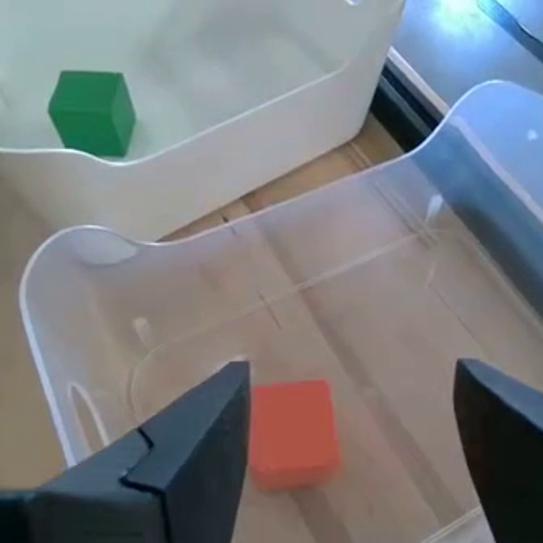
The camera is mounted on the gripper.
alignment offset from the gripper's centerline to the green block seen at x=91, y=102 = left: 0.12m, up: 0.05m
the small red block seen at x=292, y=443 fingertip range = 0.08m
the green block seen at x=91, y=102 approach depth from fingertips = 0.18m
